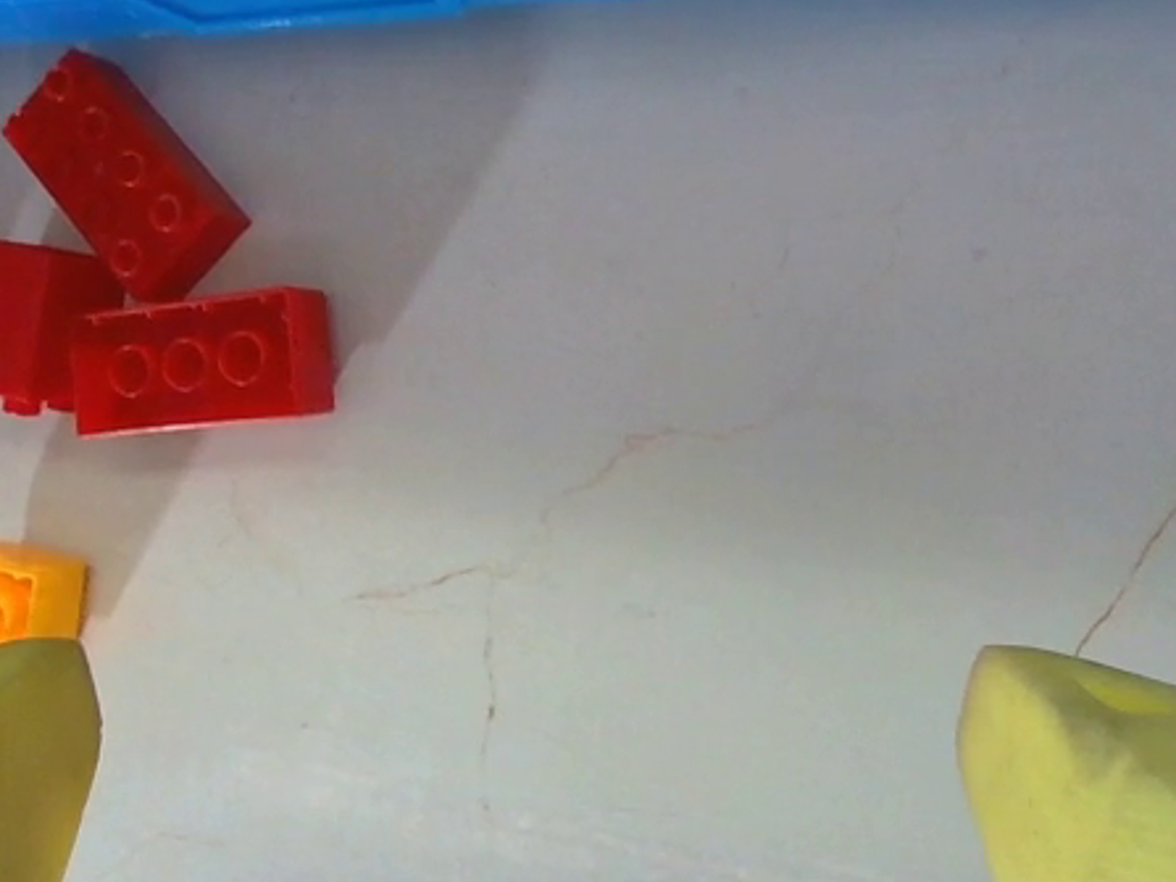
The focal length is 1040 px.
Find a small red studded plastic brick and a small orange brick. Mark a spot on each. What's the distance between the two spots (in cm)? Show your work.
Small red studded plastic brick: at (109, 159), depth: about 26.5 cm
Small orange brick: at (3, 593), depth: about 27.1 cm
Gap across the image: about 11.8 cm
Depth gap = 27.1 - 26.5 = 0.6 cm
Distance = sqrt(gap across the image^2 + depth gap^2) = sqrt(11.8^2 + 0.6^2) = 11.8 cm
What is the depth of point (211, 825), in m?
0.28
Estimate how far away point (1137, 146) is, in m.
0.22
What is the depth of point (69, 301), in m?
0.26
